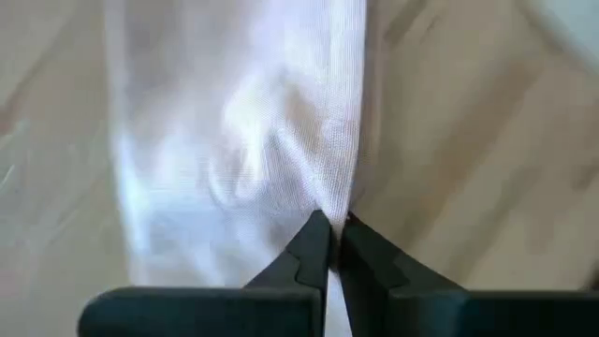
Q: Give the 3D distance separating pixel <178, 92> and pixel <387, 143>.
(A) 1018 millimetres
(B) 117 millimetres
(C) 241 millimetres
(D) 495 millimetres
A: B
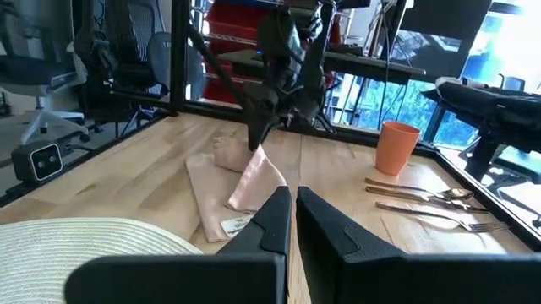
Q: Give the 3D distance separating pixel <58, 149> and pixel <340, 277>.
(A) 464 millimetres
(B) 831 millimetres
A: A
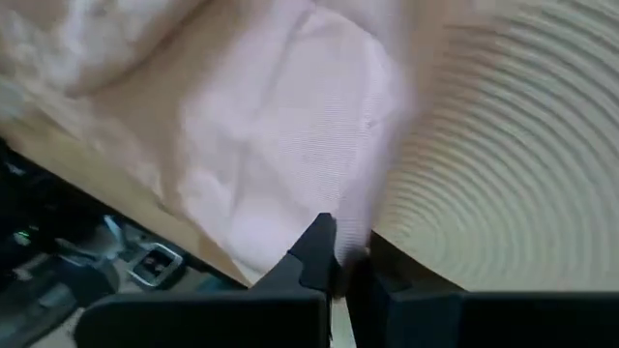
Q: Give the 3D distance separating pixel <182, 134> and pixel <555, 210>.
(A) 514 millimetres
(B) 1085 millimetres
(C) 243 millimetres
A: C
